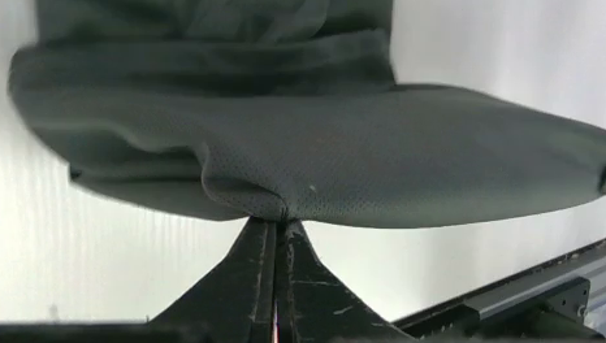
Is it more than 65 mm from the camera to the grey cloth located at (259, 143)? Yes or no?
Yes.
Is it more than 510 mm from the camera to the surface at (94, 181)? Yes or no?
No.
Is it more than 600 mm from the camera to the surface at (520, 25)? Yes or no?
No.
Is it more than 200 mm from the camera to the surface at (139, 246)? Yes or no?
Yes.
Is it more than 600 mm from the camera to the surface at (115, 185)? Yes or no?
No.
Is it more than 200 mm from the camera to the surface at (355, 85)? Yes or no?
Yes.
